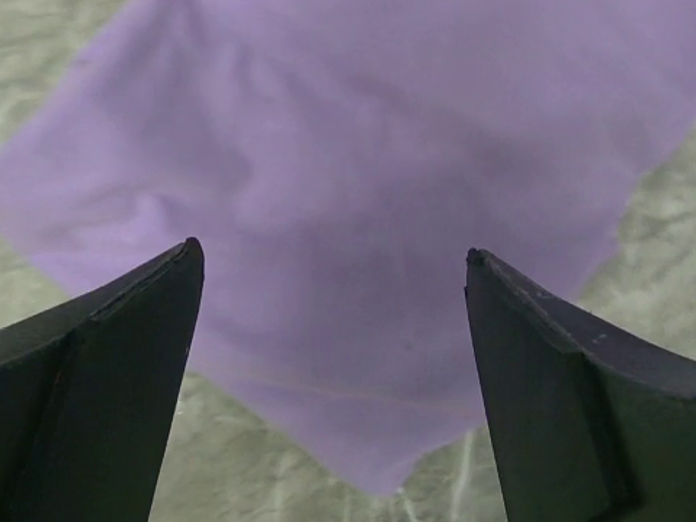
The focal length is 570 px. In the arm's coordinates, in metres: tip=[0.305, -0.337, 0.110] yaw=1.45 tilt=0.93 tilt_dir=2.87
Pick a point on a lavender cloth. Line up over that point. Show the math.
Lavender cloth: pixel (413, 53)
Spot straight below the gripper: (301, 240)
Error right in the picture ≈ 0.047 m
Error up in the picture ≈ 0.081 m
Picture right, in the arm's axes = (cos(yaw), sin(yaw)) = (cos(1.45), sin(1.45)) = (0.121, 0.993)
Picture up, in the arm's axes = (-sin(yaw), cos(yaw)) = (-0.993, 0.121)
Move = error right × picture right + error up × picture up = 0.047 × (0.121, 0.993) + 0.081 × (-0.993, 0.121) = (-0.075, 0.056) m
New position = tip + move = (0.305, -0.337) + (-0.075, 0.056) = (0.230, -0.281) m
Distance to move = √((-0.075)² + 0.056²) = 0.094 m
Lined up before moving (within 0.02 m)? 0.094 ≥ 0.02, so no
